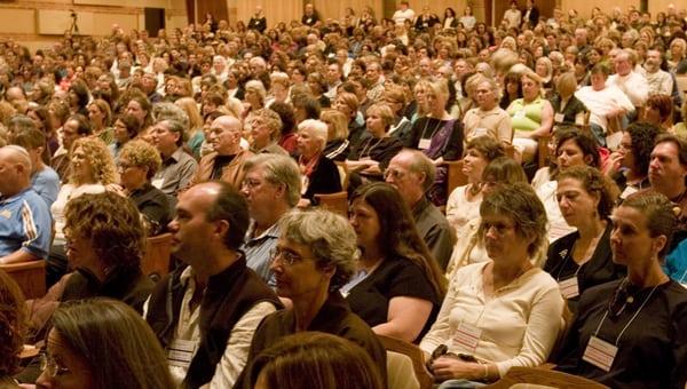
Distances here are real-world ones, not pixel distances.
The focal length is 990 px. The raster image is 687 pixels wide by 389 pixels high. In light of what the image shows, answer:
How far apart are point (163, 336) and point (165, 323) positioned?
0.15ft

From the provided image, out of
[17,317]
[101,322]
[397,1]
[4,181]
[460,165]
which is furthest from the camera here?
[397,1]

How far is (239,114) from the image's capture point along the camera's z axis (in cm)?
892

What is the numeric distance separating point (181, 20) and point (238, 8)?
2101 millimetres

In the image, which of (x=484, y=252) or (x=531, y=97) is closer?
(x=484, y=252)

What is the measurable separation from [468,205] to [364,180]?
78.3 inches

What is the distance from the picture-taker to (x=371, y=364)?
163 cm

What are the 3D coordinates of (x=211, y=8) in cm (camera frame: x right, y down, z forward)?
(-329, -463, 2469)

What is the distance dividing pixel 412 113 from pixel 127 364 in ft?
25.3

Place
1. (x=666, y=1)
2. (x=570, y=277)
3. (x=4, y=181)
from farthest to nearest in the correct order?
(x=666, y=1) → (x=4, y=181) → (x=570, y=277)

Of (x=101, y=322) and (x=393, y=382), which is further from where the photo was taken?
(x=393, y=382)

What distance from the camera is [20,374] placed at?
3.29m

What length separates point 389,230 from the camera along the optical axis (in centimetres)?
354

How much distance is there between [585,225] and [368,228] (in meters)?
0.95

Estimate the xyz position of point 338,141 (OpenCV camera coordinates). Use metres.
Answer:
(-0.04, -0.40, 7.52)

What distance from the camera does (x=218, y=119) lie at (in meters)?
6.20

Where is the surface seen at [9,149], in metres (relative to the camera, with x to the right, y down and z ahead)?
(-1.69, -0.23, 5.03)

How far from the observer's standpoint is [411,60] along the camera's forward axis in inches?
524

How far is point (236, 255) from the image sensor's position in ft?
10.4

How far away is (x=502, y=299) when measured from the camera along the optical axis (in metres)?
3.29

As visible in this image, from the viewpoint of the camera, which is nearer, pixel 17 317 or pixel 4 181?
pixel 17 317

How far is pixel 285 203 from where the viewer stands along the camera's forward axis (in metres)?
4.05

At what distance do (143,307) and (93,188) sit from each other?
223 centimetres
